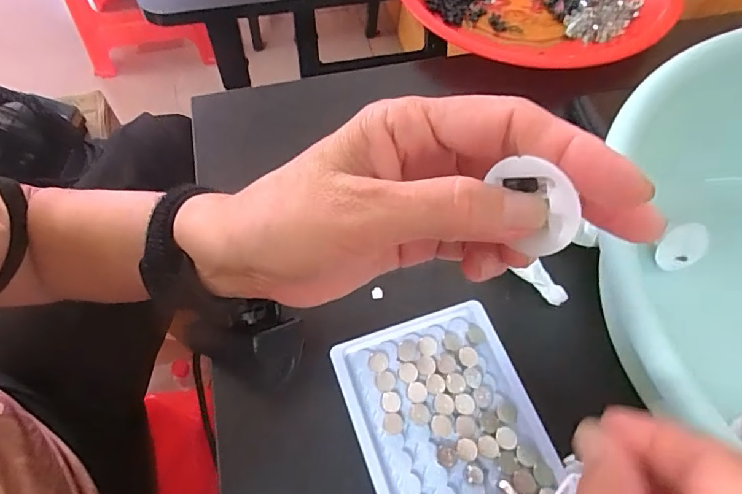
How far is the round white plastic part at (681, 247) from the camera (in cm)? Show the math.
Opposite edges: (655, 247), (709, 247)
True size ≈ 3.3 cm
Size in pixels = 709 - 655 = 54 px
Focal length ≈ 470 px
Distance from the camera = focal length * true size / size in pixels = 470 * 3.3 / 54 = 28.7 cm
